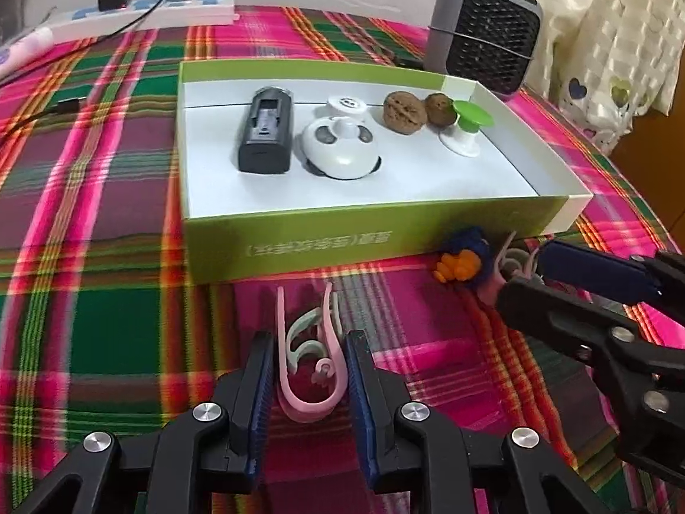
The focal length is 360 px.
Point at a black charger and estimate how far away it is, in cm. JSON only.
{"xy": [265, 138], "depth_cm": 17.7}
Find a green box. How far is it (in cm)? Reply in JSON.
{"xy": [366, 226], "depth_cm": 13.9}
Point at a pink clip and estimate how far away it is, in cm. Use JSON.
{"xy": [307, 397], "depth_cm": 11.8}
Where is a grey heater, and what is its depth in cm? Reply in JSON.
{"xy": [484, 24], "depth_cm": 26.5}
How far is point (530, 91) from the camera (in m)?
0.424
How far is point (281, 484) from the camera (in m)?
0.099
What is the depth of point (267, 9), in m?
0.444
